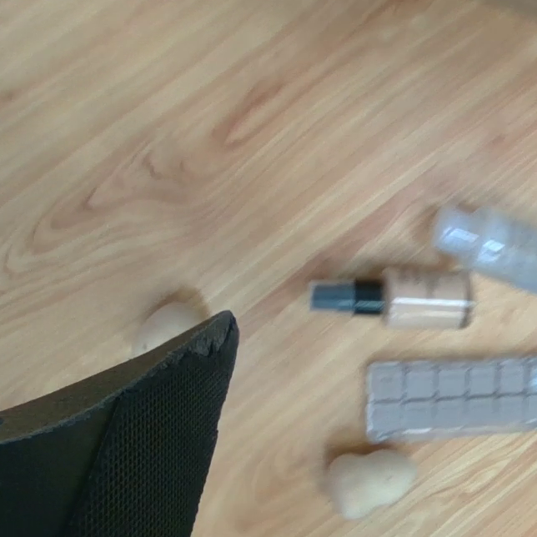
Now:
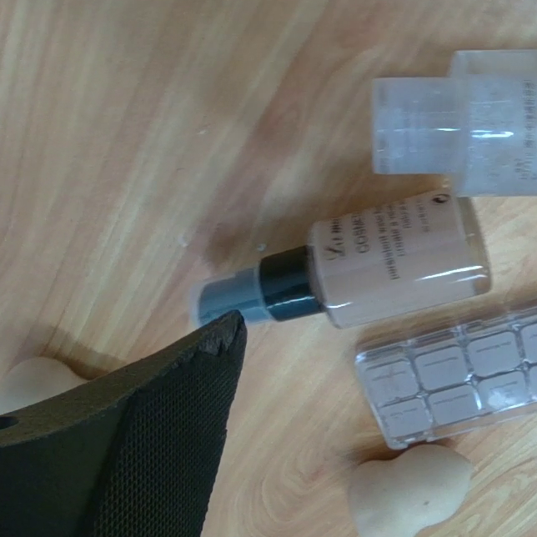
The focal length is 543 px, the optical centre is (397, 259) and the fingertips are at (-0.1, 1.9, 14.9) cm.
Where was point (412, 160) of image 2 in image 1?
[453, 245]
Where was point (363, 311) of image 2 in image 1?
[406, 319]
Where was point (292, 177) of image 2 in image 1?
[376, 245]
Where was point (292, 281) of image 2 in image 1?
[375, 291]
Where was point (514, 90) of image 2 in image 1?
[506, 226]
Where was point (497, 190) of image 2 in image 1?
[487, 269]
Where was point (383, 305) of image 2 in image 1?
[417, 319]
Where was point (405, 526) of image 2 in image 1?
[371, 497]
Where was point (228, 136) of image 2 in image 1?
[354, 214]
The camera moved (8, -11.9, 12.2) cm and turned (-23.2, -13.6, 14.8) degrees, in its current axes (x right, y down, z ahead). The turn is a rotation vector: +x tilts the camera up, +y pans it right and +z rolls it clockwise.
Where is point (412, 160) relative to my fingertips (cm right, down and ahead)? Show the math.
In image 1: (453, 245)
Lens distortion: small
Without the rotation = (453, 245) rotated by (23.2, 13.6, -14.8) degrees = (565, -33)
Disparity in y = -33 − 160 = -193 px
Pixels from centre = -33 − 259 = -292 px
Depth = (focal length × move down − pixels from centre × move ahead) / disparity = (543 × (-11.9) − (-292) × 12.2) / (-193) = (-6461.7 − (-3562.4)) / (-193) = -2899.3 / (-193) = 15.0 cm
Right of the camera = (x − centre x) × depth / focal length = (412 − 397) × 15.0 / 543 = 0.4 cm
Down from the camera = (y − centre y) × depth / focal length = (160 − 259) × 15.0 / 543 = -2.7 cm
From the fingertips = (right, down, depth) − fingertips = (0.4, -2.7, 15.0) − (-0.1, 1.9, 14.9) = (0.5, -4.6, 0.1) cm
Is that point where the fingertips would close? no
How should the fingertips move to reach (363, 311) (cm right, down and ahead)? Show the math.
In image 1: (406, 319)
Lens distortion: small
Without the rotation = (406, 319) rotated by (23.2, 13.6, -14.8) degrees = (528, 71)
Disparity in y = 71 − 311 = -240 px
Pixels from centre = 71 − 259 = -188 px
Depth = (focal length × move down − pixels from centre × move ahead) / disparity = (543 × (-11.9) − (-188) × 12.2) / (-240) = (-6461.7 − (-2293.6)) / (-240) = -4168.1 / (-240) = 17.4 cm
Right of the camera = (x − centre x) × depth / focal length = (363 − 397) × 17.4 / 543 = -1.1 cm
Down from the camera = (y − centre y) × depth / focal length = (311 − 259) × 17.4 / 543 = 1.7 cm
From the fingertips = (right, down, depth) − fingertips = (-1.1, 1.7, 17.4) − (-0.1, 1.9, 14.9) = (-1.0, -0.2, 2.5) cm
Is that point where the fingertips would close? no
